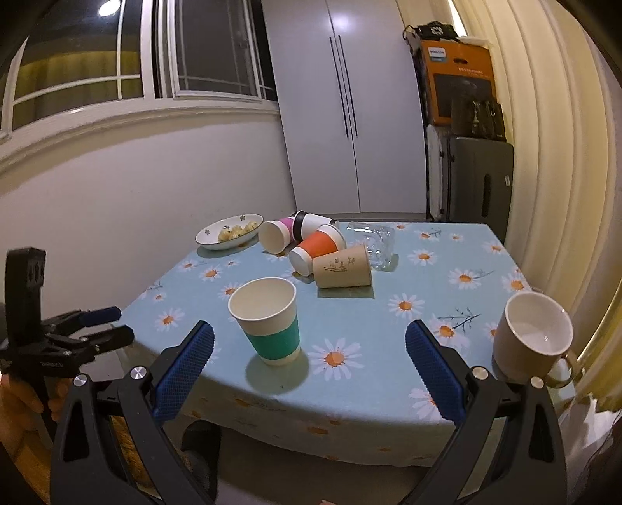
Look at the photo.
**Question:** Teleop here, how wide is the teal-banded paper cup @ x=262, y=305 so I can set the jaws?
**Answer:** 0.062 m

